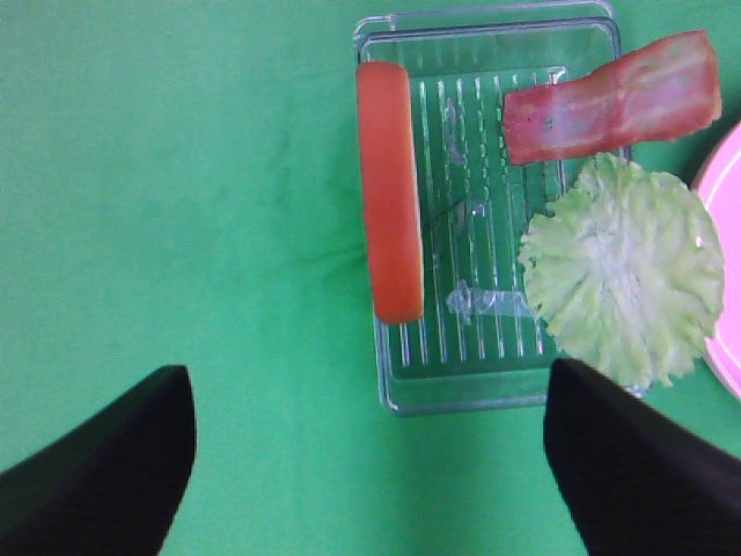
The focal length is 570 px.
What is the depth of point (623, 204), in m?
0.287
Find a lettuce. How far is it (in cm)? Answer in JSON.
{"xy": [626, 272], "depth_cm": 28.9}
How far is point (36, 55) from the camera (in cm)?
32.7
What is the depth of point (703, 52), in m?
0.248
